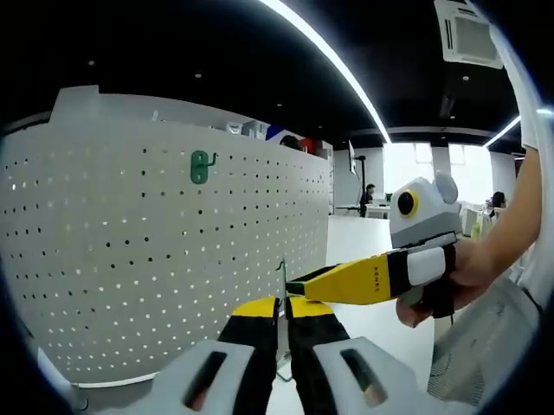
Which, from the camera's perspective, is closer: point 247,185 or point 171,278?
point 171,278

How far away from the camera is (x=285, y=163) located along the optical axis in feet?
1.15

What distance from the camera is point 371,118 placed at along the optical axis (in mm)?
3605

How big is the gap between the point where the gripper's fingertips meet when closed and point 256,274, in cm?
20.3

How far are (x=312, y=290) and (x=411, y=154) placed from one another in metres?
5.89

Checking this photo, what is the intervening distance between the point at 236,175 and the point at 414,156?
5795 millimetres

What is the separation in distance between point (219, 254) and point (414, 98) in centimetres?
425.8

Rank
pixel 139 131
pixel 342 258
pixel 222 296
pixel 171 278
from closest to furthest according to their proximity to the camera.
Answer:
pixel 139 131, pixel 171 278, pixel 222 296, pixel 342 258

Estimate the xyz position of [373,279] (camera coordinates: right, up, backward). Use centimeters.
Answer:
(5.3, -3.8, -8.7)

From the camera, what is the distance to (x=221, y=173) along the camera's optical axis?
0.811 feet

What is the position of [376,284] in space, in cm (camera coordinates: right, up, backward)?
(5.5, -4.1, -8.6)

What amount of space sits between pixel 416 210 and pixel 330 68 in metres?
3.01

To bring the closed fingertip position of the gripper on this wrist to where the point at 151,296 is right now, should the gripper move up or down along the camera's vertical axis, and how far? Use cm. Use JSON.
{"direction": "down", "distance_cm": 5.8}

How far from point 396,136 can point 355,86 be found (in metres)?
3.13

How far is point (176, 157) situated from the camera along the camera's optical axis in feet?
0.64

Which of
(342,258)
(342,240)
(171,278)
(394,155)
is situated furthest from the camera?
(394,155)

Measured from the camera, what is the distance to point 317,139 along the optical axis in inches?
181.93

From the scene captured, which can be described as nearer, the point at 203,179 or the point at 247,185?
the point at 203,179

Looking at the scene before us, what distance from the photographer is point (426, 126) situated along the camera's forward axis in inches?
128.55

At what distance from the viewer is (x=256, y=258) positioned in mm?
312

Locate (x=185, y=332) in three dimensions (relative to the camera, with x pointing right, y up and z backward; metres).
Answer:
(-0.142, -0.184, -0.206)

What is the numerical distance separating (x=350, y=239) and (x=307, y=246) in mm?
709

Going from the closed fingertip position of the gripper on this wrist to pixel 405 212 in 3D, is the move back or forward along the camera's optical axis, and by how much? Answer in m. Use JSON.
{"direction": "forward", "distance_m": 0.027}

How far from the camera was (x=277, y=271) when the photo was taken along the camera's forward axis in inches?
14.06

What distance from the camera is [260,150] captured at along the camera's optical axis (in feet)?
0.98

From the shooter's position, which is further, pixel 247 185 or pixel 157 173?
pixel 247 185

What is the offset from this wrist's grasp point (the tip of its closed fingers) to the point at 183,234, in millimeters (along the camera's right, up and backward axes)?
(-121, 20, -87)
